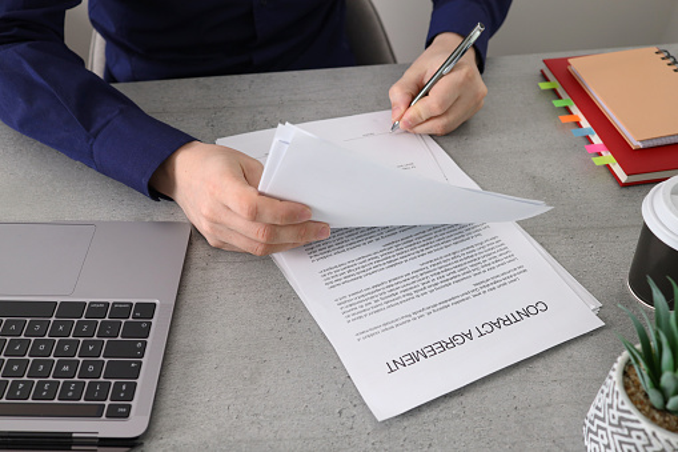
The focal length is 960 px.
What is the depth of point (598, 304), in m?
0.758
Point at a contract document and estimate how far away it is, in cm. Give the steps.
Position in the image: (425, 280)
Edges: (220, 139), (532, 355)
Size in the image = √((532 - 220)² + (355 - 139)²) = 379 px
Real size ≈ 30.1 cm
Distance = focal length × real size / size in the image = 960 × 30.1 / 379 = 76.2 cm
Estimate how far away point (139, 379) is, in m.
0.709
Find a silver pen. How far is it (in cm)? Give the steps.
Position in the image: (446, 67)
Edges: (390, 130), (482, 24)
Size in the image = √((482 - 390)² + (130 - 24)²) = 140 px
Real size ≈ 13.1 cm
Distance = focal length × real size / size in the image = 960 × 13.1 / 140 = 89.8 cm
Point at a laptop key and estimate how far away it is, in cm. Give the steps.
Position in the image: (125, 348)
Edges: (104, 350), (145, 347)
Size in the image = √((145 - 104)² + (350 - 347)²) = 41 px
Real size ≈ 3.1 cm
Distance = focal length × real size / size in the image = 960 × 3.1 / 41 = 72.6 cm
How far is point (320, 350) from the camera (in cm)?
73.2
